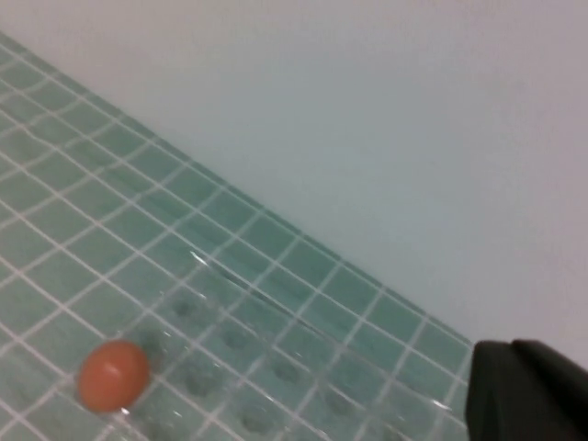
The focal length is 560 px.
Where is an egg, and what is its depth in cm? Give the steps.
Location: (113, 375)
Endpoints: (88, 355), (137, 398)
Size in pixels = √((137 - 88)² + (398 - 355)²) = 65 px
Actual size ≈ 4.4 cm
Depth = focal length · actual size / size in pixels = 560 · 4.4 / 65 = 37.9 cm
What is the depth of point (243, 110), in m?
0.49
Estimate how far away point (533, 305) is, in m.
0.45
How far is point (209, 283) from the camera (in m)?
0.47
